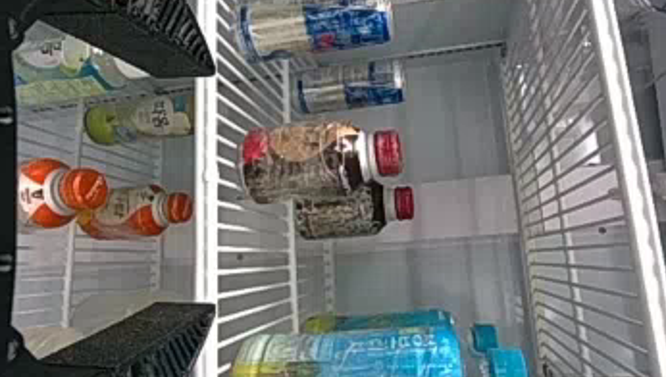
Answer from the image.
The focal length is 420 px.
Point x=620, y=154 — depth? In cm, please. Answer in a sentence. Along the camera's viewing axis, point x=620, y=154 is 24.2 centimeters out.
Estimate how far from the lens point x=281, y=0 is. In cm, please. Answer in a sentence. The distance from the camera to point x=281, y=0 is 35.3 centimeters.
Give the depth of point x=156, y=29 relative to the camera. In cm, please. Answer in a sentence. Point x=156, y=29 lies at roughly 14.0 centimeters from the camera.
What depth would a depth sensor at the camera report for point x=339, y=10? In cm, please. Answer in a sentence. The camera sees point x=339, y=10 at a depth of 33.9 centimeters.
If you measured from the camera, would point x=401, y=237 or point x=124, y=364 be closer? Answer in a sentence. Of point x=401, y=237 and point x=124, y=364, the one in front from the camera's view is point x=124, y=364.
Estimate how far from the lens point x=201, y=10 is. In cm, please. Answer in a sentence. The depth of point x=201, y=10 is 32.4 centimeters.
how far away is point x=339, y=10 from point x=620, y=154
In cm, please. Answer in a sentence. Between point x=620, y=154 and point x=339, y=10, the distance is 23.2 centimeters.
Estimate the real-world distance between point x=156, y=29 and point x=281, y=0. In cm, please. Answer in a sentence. The Euclidean distance from point x=156, y=29 to point x=281, y=0 measures 23.8 centimeters.
